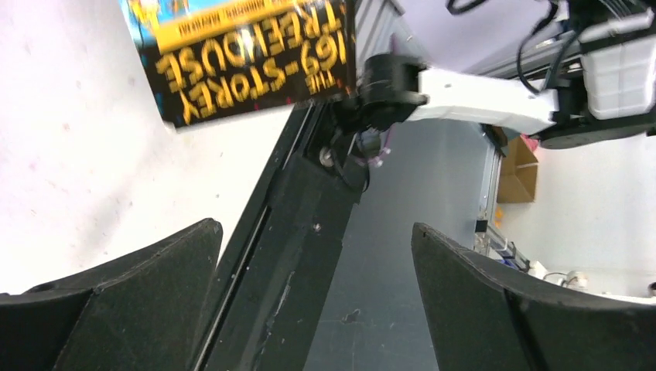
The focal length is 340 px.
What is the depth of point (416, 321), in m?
0.60
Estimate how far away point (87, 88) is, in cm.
32.1
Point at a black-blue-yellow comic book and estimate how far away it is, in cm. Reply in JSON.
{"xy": [242, 56], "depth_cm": 20.0}
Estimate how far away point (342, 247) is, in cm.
50.9
